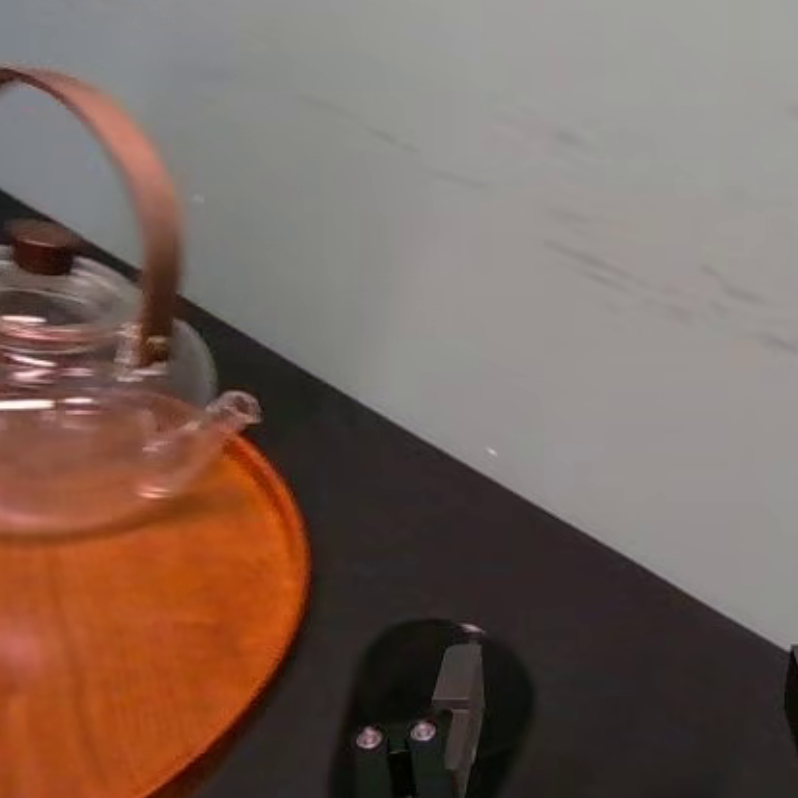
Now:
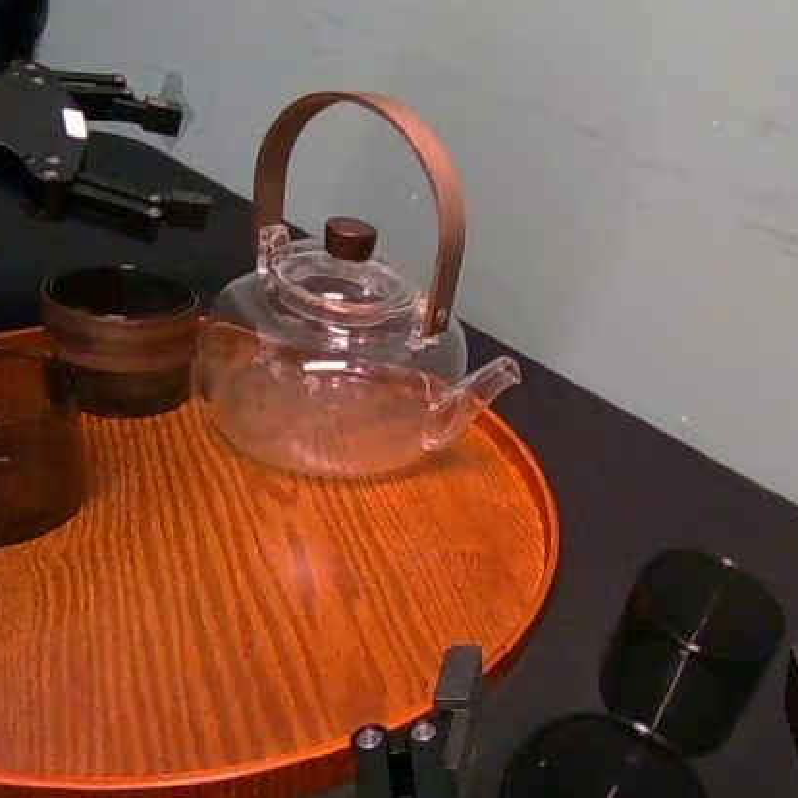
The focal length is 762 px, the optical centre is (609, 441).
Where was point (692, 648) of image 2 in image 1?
hidden
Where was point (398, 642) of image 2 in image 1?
[60, 749]
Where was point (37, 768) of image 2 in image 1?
out of view
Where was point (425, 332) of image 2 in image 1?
[137, 362]
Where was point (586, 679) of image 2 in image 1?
[313, 775]
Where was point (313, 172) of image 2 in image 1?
[83, 165]
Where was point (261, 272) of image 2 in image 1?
out of view
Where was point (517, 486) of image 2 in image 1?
[272, 536]
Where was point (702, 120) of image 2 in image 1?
[500, 131]
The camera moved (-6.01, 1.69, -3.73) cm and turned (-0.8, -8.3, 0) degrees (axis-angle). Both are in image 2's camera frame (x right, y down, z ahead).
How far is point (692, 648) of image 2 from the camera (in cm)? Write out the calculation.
Same point in image 1: hidden, so can't triangulate
Depth by eye ≈ 29.6 cm
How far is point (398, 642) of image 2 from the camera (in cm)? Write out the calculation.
Same point in image 1: (60, 749)
Lens distortion: small
With the camera's turn undone = (60, 749) rotated by (0.8, 8.3, 0) degrees = (215, 711)
Parallax in x = 215 − 398 = -183 px
Pixels from centre = 215 − 609 = -394 px
Depth = (focal length × move right − pixels from centre × move ahead) / parallax = (762 × (-6.01) − (-394) × (-3.73)) / (-183) = (-4579.62 − 1469.62) / (-183) = -6049.24 / (-183) = 33.1 cm
